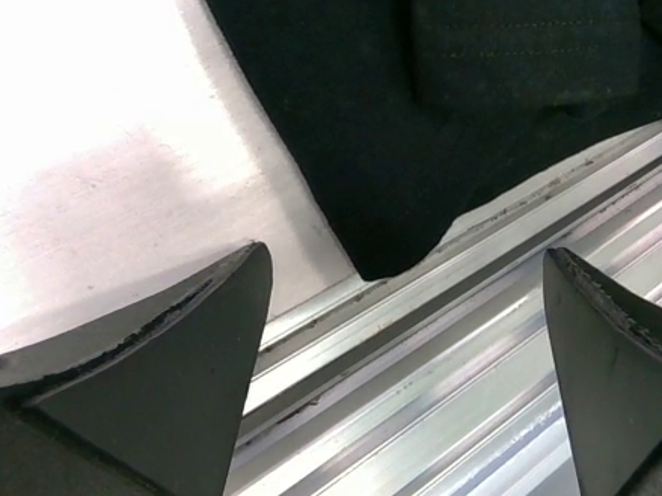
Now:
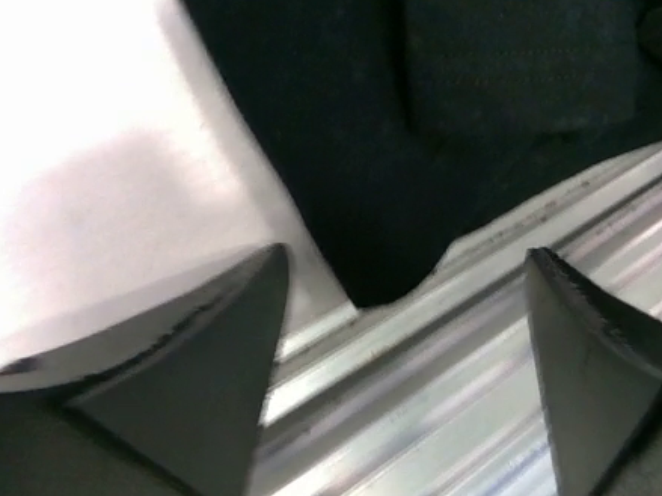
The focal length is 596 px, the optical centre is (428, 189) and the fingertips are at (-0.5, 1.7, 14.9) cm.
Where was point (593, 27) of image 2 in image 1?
[596, 1]
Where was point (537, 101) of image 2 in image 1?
[541, 74]
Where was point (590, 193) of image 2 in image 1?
[594, 172]
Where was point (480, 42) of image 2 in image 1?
[485, 15]
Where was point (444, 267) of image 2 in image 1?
[449, 243]
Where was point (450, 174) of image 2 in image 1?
[454, 148]
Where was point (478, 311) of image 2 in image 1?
[483, 287]
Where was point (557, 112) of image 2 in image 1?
[560, 84]
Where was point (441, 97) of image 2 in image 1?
[445, 69]
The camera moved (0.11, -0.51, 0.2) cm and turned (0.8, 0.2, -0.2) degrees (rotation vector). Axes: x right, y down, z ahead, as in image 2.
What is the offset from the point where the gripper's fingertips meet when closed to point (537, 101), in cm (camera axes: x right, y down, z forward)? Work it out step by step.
Same point in image 1: (541, 74)
Lens distortion: small
With the camera's turn undone = (541, 74) rotated by (-0.8, -0.2, 0.2) degrees = (539, 83)
Disparity in y = 83 - 101 = -18 px
Pixels from centre = 83 - 189 = -106 px
Depth = (focal length * move down - pixels from centre * move ahead) / disparity = (596 * (-0.51) - (-106) * 0.2) / (-18) = (-303.96 - (-21.2)) / (-18) = -282.76 / (-18) = 15.7 cm
Right of the camera = (x - centre x) * depth / focal length = (537 - 428) * 15.7 / 596 = 2.9 cm
Down from the camera = (y - centre y) * depth / focal length = (101 - 189) * 15.7 / 596 = -2.3 cm
Offset = (right, down, depth) - fingertips = (2.9, -2.3, 15.7) - (-0.5, 1.7, 14.9) = (3.4, -4.0, 0.8) cm
Between the fingers? no
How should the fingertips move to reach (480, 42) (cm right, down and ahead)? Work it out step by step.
Same point in image 1: (485, 15)
Lens distortion: small
With the camera's turn undone = (485, 15) rotated by (-0.8, -0.2, 0.2) degrees = (483, 24)
Disparity in y = 24 - 42 = -18 px
Pixels from centre = 24 - 189 = -165 px
Depth = (focal length * move down - pixels from centre * move ahead) / disparity = (596 * (-0.51) - (-165) * 0.2) / (-18) = (-303.96 - (-33)) / (-18) = -270.96 / (-18) = 15.1 cm
Right of the camera = (x - centre x) * depth / focal length = (480 - 428) * 15.1 / 596 = 1.3 cm
Down from the camera = (y - centre y) * depth / focal length = (42 - 189) * 15.1 / 596 = -3.7 cm
Offset = (right, down, depth) - fingertips = (1.3, -3.7, 15.1) - (-0.5, 1.7, 14.9) = (1.8, -5.4, 0.2) cm
Between the fingers? no
